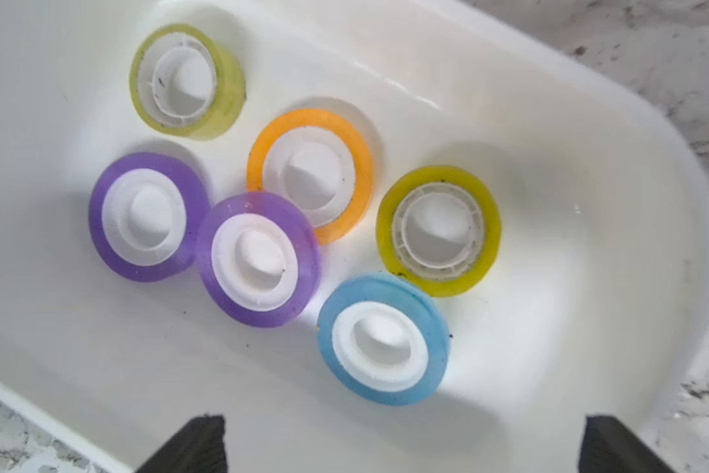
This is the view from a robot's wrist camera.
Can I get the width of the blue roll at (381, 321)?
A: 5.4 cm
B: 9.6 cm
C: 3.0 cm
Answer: A
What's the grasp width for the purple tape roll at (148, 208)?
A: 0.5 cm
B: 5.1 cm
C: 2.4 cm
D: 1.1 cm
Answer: B
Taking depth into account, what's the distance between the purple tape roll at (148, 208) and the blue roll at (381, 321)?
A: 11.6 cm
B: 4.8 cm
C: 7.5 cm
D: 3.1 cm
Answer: A
